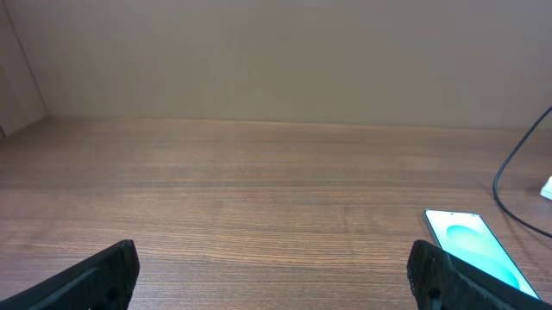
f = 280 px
sideways move to the phone	right 22.0 cm
forward distance from the jaw tips along the approach axis to the phone	17.9 cm
